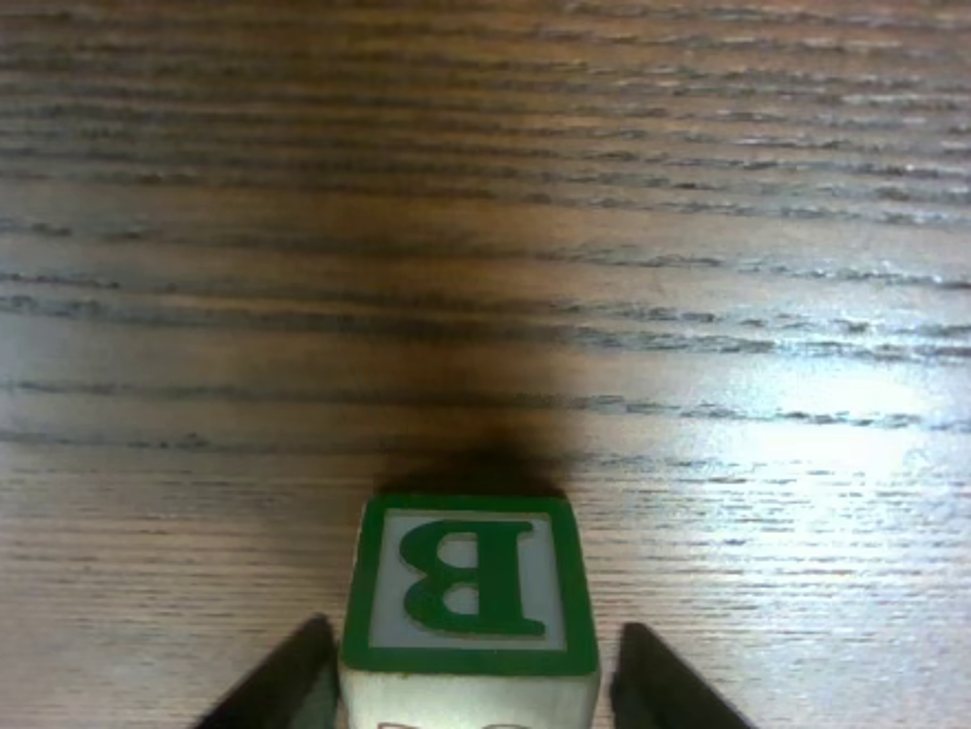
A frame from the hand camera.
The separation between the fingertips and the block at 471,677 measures 15 millimetres.
